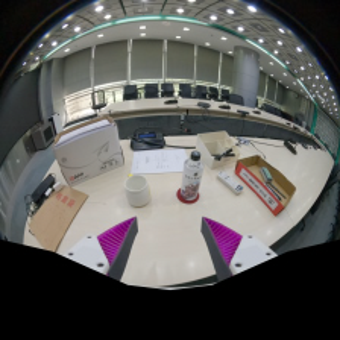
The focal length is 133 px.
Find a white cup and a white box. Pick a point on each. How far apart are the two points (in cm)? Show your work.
White cup: pixel (138, 191), depth ≈ 41.4 cm
White box: pixel (88, 154), depth ≈ 48.9 cm
Difference across the image ≈ 28.6 cm
Depth difference = 48.9 - 41.4 = 7.5 cm
Total distance = √(difference across the image² + depth difference²) = √(28.6² + 7.5²) = 29.6 cm
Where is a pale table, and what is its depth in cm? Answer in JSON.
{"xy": [167, 243], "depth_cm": 35.9}
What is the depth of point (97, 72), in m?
3.214
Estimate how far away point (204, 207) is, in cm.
47.2
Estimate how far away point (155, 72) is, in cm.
399.6
